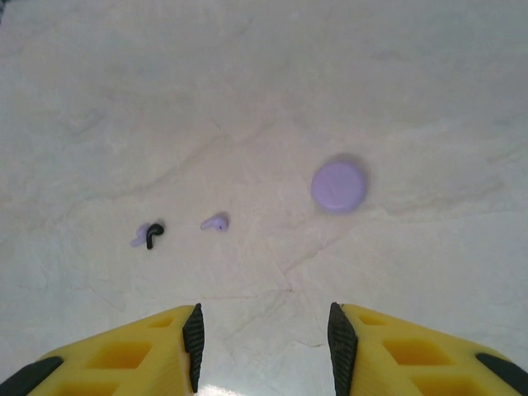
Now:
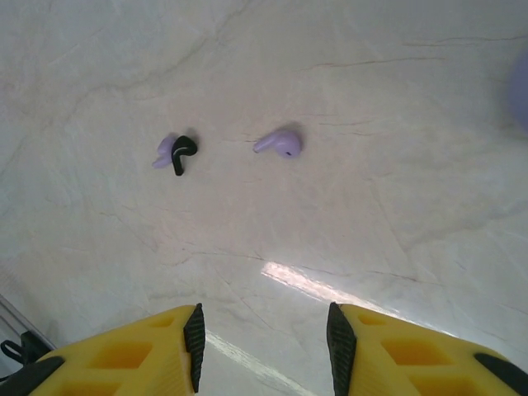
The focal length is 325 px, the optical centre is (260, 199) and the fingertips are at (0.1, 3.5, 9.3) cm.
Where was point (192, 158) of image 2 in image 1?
[160, 237]
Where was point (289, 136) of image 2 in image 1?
[220, 218]
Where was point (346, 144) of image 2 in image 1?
[251, 221]
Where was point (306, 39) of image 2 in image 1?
[229, 170]
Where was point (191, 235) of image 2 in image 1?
[154, 292]
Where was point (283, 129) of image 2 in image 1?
[217, 215]
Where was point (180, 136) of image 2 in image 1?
[152, 224]
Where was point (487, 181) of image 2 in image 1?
[314, 232]
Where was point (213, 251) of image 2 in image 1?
[169, 300]
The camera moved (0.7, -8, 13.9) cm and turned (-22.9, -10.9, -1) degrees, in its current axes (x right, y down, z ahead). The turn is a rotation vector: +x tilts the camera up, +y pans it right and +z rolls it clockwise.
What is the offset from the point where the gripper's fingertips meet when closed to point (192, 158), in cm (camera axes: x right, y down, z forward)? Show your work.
Match in image 1: (160, 237)
Lens distortion: small
With the camera's turn undone = (160, 237) rotated by (22.9, 10.9, 1) degrees = (224, 104)
Parallax in y = 104 - 158 = -54 px
Pixels from centre = 104 - 199 = -95 px
Depth = (focal length * move down - pixels from centre * move ahead) / parallax = (325 * (-8) - (-95) * 13.9) / (-54) = (-2600 - (-1320.5)) / (-54) = -1279.5 / (-54) = 23.7 cm
Right of the camera = (x - centre x) * depth / focal length = (192 - 260) * 23.7 / 325 = -5.0 cm
Down from the camera = (y - centre y) * depth / focal length = (158 - 199) * 23.7 / 325 = -3.0 cm
From the fingertips = (right, down, depth) - fingertips = (-5.0, -3.0, 23.7) - (0.1, 3.5, 9.3) = (-5.1, -6.5, 14.4) cm
Between the fingers? no
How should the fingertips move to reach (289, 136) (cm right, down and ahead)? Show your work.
Match in image 1: (220, 218)
Lens distortion: small
With the camera's turn undone = (220, 218) rotated by (22.9, 10.9, 1) degrees = (283, 83)
Parallax in y = 83 - 136 = -53 px
Pixels from centre = 83 - 199 = -116 px
Depth = (focal length * move down - pixels from centre * move ahead) / parallax = (325 * (-8) - (-116) * 13.9) / (-53) = (-2600 - (-1612.4)) / (-53) = -987.6 / (-53) = 18.6 cm
Right of the camera = (x - centre x) * depth / focal length = (289 - 260) * 18.6 / 325 = 1.7 cm
Down from the camera = (y - centre y) * depth / focal length = (136 - 199) * 18.6 / 325 = -3.6 cm
From the fingertips = (right, down, depth) - fingertips = (1.7, -3.6, 18.6) - (0.1, 3.5, 9.3) = (1.6, -7.1, 9.3) cm
Between the fingers? no
